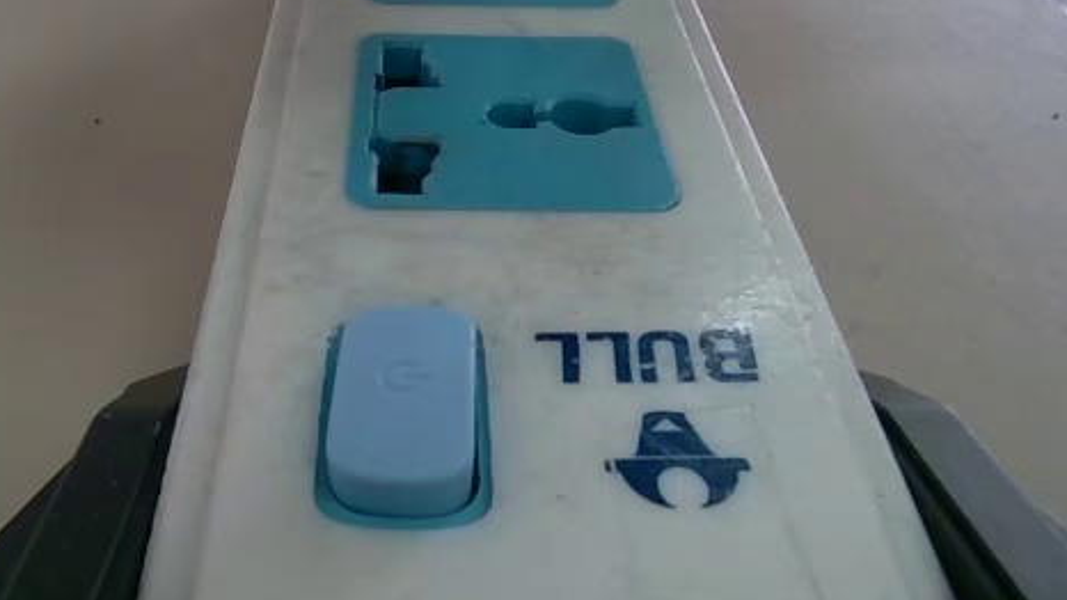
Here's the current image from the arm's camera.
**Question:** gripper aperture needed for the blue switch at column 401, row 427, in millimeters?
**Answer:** 11mm wide.

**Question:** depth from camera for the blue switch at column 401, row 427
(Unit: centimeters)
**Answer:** 6.6cm.

